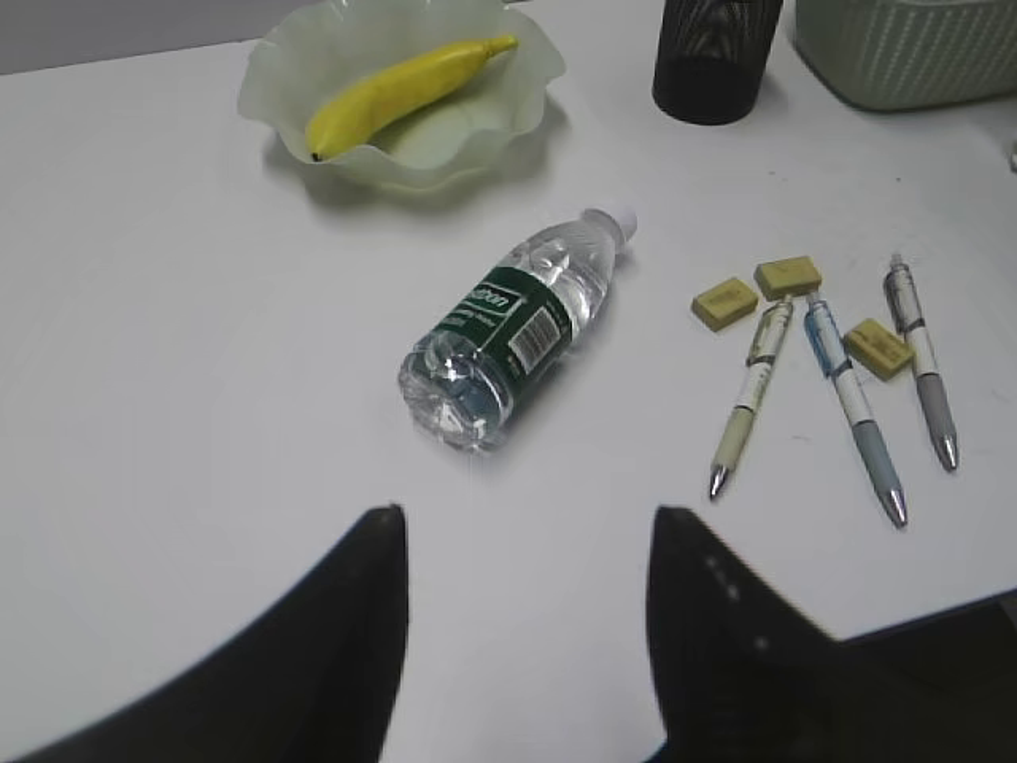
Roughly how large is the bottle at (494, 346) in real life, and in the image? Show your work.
Physical size ≈ 16.3 cm
Opposite edges: (427, 433), (599, 210)
Apparent size = √((599 − 427)² + (433 − 210)²) = 282 px
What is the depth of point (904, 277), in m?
0.464
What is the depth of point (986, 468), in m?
0.393
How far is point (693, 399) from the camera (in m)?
0.420
